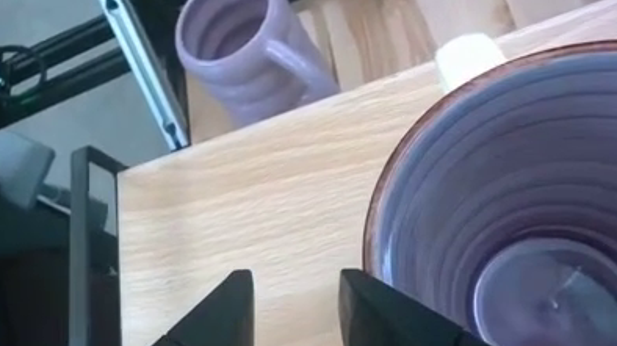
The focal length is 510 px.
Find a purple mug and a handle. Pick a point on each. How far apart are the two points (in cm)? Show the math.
Purple mug: pixel (248, 50), depth ~ 33.0 cm
Handle: pixel (306, 71), depth ~ 32.7 cm
Gap across the image ~ 4.0 cm
Depth gap = 33.0 - 32.7 = 0.3 cm
Distance = sqrt(gap across the image**2 + depth gap**2) = sqrt(4.0**2 + 0.3**2) = 4.0 cm
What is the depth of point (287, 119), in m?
0.249
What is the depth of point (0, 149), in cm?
73.5
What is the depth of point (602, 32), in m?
0.199
